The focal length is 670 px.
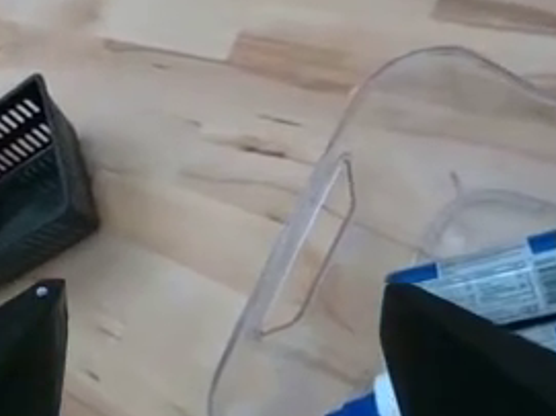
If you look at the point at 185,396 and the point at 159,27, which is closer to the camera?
the point at 185,396

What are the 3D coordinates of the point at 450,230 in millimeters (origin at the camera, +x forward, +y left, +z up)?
(341, -80, -11)

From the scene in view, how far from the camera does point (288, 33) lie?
42.3 cm

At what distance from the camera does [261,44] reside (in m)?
0.43

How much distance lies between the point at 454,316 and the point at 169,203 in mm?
327

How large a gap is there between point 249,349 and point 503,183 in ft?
0.49

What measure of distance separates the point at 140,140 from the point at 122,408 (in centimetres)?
17.3

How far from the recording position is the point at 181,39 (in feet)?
1.50

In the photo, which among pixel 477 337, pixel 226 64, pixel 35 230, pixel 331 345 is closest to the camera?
pixel 477 337

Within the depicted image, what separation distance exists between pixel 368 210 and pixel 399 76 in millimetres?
78

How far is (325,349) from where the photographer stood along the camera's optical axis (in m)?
0.34

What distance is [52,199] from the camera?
448mm

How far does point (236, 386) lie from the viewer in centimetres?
35.1

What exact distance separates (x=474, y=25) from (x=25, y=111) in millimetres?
282

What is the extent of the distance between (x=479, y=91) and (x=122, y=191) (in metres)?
0.22

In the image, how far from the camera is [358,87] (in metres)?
0.39

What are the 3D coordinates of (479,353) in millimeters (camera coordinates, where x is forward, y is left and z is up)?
(85, -23, -17)

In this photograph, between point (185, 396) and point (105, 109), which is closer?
point (185, 396)

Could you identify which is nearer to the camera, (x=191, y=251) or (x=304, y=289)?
(x=304, y=289)

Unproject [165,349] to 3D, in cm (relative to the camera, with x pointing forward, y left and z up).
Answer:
(37.4, 6.4, -8.0)

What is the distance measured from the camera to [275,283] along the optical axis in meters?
0.36

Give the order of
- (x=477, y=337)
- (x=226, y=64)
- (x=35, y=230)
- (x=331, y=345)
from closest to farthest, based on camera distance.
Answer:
(x=477, y=337)
(x=331, y=345)
(x=35, y=230)
(x=226, y=64)

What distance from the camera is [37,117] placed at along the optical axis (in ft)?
1.46
